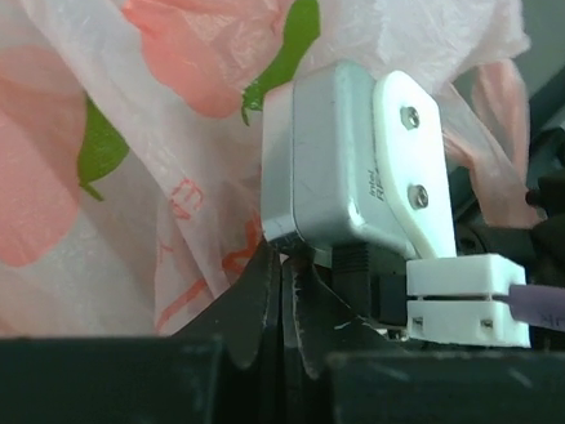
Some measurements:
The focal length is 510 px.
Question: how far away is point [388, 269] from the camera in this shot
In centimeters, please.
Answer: It's 10 centimeters away.

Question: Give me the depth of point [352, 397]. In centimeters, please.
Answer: The depth is 3 centimeters.

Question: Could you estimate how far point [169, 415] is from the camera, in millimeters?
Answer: 32 millimeters.

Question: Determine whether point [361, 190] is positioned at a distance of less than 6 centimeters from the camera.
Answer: no

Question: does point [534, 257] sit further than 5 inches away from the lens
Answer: yes

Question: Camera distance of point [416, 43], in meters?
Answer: Close to 0.15 meters.

